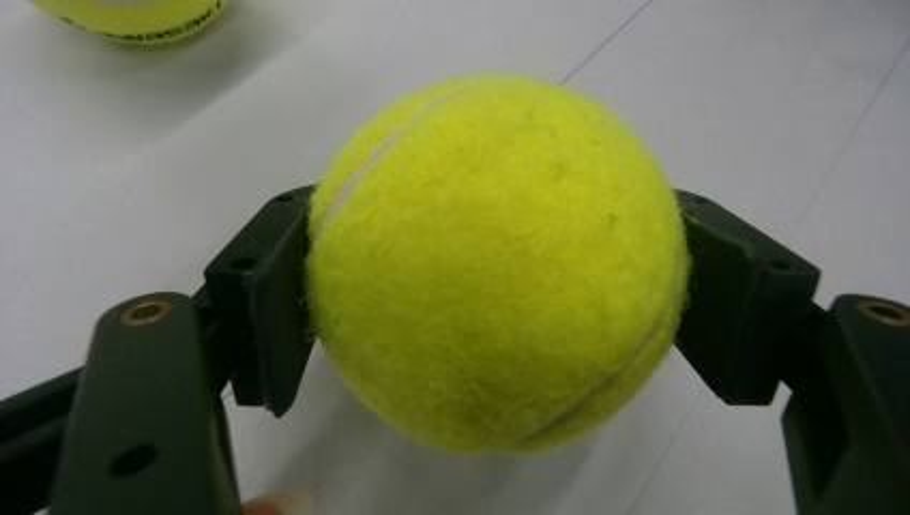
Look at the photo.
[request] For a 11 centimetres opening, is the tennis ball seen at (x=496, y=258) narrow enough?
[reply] yes
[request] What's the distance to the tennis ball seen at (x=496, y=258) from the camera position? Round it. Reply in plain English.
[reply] It's roughly 7 centimetres from the lens.
